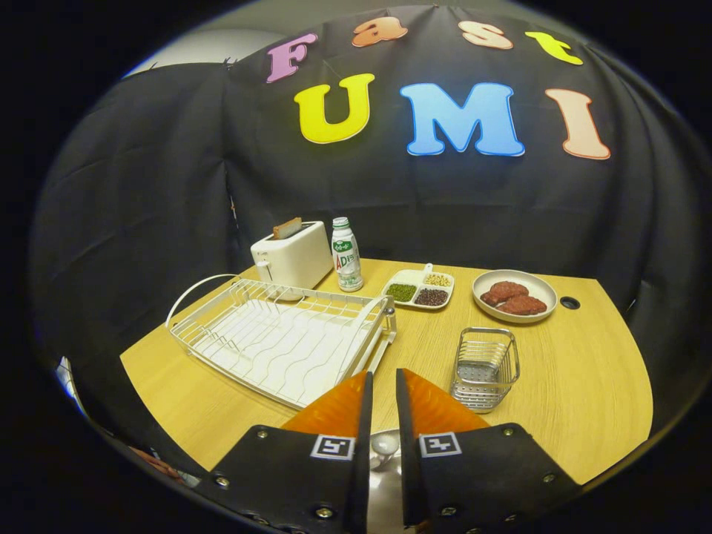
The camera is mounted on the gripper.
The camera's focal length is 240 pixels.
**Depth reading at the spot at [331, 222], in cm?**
84.2 centimeters.

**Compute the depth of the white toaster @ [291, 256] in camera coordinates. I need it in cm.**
53.2 centimeters.

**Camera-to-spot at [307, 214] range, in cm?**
86.5 centimeters.

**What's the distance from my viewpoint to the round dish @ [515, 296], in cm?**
44.6 centimeters.

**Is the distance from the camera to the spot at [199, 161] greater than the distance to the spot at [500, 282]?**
Yes.

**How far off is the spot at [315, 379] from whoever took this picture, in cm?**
32.3 centimeters.

